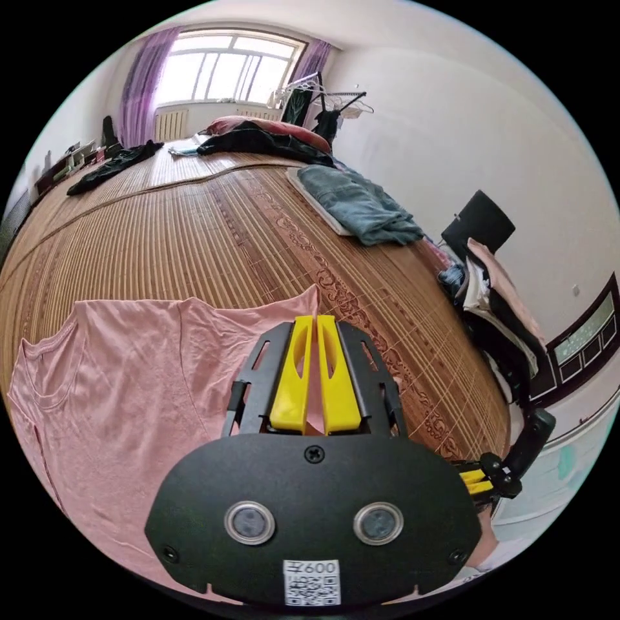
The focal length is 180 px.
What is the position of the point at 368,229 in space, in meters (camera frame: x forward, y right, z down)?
(0.232, 0.075, -0.121)

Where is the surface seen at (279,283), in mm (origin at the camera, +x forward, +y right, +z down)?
(174, -35, -32)

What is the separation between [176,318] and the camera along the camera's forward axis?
0.400 ft

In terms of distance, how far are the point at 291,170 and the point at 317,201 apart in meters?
0.132

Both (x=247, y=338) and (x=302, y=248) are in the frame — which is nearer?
(x=247, y=338)

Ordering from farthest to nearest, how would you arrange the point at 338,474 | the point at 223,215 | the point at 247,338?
the point at 223,215, the point at 247,338, the point at 338,474

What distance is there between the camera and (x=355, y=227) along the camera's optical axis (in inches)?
9.10

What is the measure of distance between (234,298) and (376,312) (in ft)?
0.473

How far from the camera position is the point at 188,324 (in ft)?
0.411

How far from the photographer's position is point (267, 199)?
0.244 metres

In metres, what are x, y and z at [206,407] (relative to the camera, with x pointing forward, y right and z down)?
(0.100, -0.072, 0.061)

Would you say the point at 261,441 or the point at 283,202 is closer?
the point at 261,441

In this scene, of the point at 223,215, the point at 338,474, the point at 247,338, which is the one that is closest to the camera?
the point at 338,474

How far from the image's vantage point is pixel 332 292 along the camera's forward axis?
18.6cm

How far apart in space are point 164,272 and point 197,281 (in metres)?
0.041

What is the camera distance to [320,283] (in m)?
0.187

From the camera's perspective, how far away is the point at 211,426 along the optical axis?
95mm

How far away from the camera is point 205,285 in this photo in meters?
0.149

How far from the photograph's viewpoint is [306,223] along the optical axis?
234 mm

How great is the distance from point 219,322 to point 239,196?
8.51 inches
